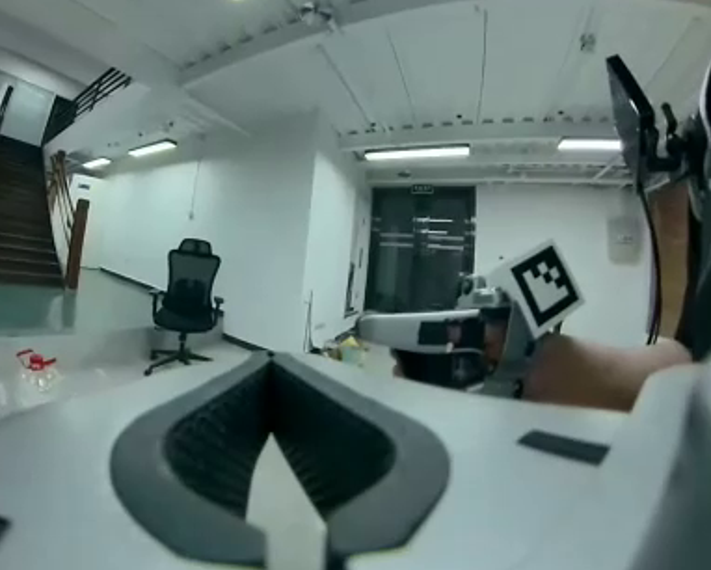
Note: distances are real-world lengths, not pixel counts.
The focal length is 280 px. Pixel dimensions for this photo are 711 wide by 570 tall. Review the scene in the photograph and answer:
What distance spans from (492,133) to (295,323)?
10.259 feet

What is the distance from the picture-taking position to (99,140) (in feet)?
10.332

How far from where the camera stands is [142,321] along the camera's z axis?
2.371 metres

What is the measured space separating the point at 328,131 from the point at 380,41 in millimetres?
1526

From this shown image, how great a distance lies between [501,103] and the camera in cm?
257.9

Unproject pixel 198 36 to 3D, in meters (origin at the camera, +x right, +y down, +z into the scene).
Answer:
(-1.161, -1.988, 1.442)

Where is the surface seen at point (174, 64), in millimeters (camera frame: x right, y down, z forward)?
(-1608, -2046, 1717)

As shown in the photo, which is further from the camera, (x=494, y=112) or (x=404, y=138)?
(x=404, y=138)

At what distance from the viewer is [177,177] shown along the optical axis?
3.538 m

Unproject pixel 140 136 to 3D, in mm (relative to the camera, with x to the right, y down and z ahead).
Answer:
(-3438, -2336, 3241)

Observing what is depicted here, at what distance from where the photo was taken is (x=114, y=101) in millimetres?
2320

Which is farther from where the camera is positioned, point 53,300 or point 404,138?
point 404,138

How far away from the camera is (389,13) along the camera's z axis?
128.0 cm

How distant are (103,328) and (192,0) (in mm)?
2834

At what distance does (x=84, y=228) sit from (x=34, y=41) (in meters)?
5.633

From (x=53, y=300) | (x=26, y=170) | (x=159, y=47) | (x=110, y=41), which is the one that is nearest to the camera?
(x=110, y=41)

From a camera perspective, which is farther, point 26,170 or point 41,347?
point 26,170

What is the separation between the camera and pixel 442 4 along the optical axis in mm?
1197

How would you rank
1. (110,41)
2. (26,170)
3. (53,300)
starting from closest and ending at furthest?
1. (110,41)
2. (53,300)
3. (26,170)

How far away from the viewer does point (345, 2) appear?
1320 millimetres

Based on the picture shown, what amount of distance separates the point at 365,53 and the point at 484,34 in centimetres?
95.8

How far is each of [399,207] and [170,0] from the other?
4.776m

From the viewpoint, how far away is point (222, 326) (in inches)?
128.13
